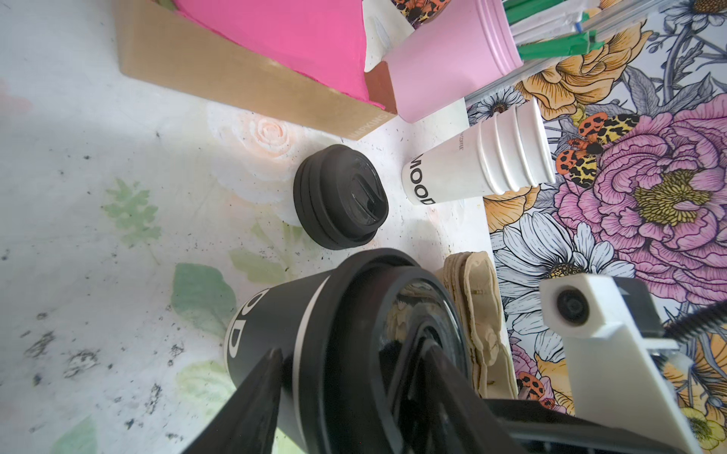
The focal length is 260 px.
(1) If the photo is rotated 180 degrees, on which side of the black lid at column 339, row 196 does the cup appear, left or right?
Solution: Left.
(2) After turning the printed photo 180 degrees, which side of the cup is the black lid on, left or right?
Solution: Right.
